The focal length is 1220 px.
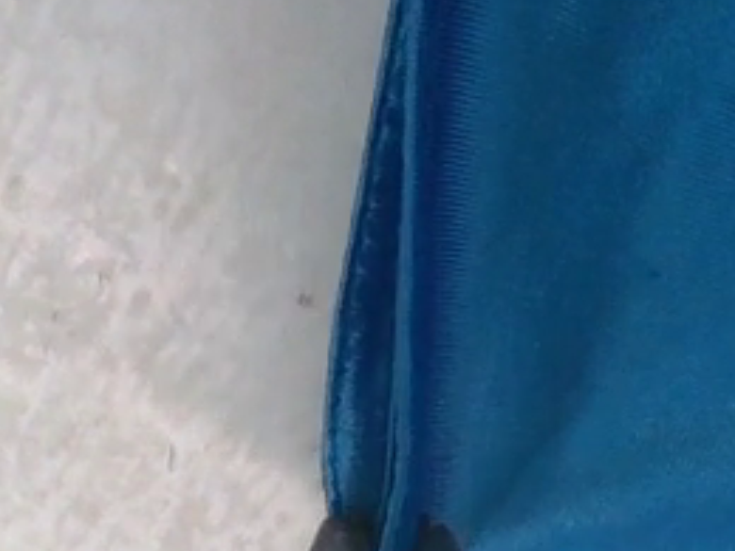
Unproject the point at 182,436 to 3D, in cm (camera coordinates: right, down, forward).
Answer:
(-2.2, 2.0, 14.8)

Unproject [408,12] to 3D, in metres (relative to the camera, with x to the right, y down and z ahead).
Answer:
(0.004, -0.025, 0.122)

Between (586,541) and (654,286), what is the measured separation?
35 millimetres

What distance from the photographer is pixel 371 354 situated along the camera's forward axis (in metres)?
0.140

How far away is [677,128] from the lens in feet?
0.418

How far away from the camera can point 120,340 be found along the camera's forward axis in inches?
5.59

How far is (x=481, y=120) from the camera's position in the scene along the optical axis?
12.7cm

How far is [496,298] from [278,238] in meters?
0.025

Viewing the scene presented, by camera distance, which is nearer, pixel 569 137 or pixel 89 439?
pixel 569 137

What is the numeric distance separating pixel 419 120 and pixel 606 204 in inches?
0.88

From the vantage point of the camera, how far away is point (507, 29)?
0.124 m

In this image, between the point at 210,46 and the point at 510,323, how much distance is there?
0.144ft

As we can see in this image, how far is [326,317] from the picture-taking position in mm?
139

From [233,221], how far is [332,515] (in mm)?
40

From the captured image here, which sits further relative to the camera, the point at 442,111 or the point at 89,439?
the point at 89,439

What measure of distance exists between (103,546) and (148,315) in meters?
0.035

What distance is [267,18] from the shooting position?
0.411 feet

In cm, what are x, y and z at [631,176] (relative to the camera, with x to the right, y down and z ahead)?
(2.8, -1.0, 13.0)

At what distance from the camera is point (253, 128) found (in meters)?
0.130

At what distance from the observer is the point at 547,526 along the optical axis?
5.83 inches
